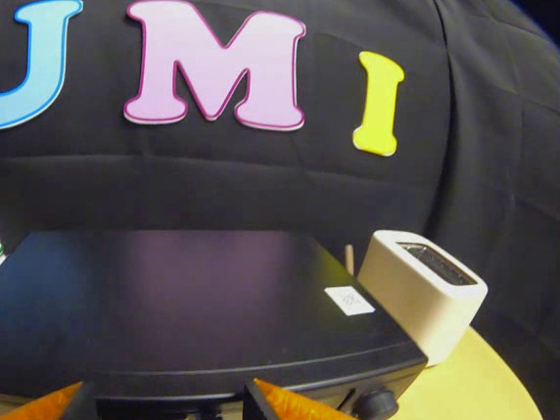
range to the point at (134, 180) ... 56.4 cm.
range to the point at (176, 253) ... 27.5 cm.
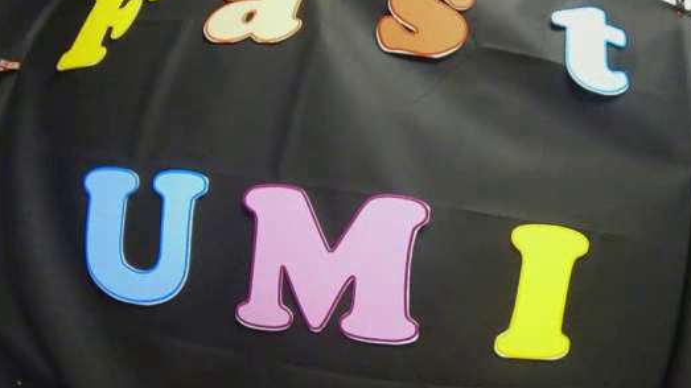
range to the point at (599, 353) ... 75.9 cm.
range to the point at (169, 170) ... 89.5 cm.
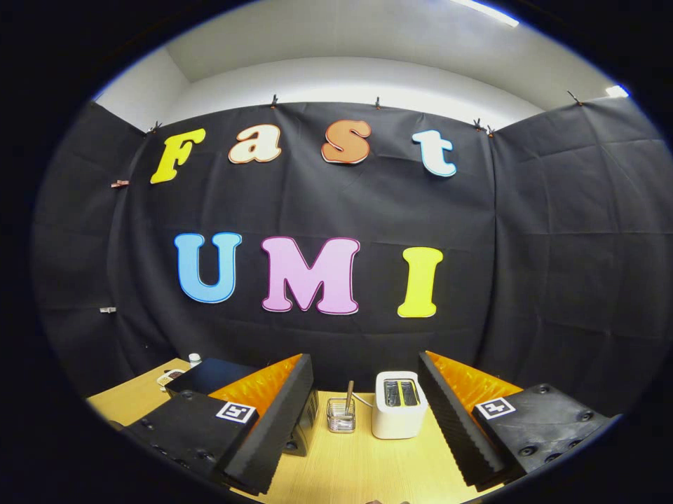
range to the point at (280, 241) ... 85.4 cm.
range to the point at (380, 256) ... 86.2 cm.
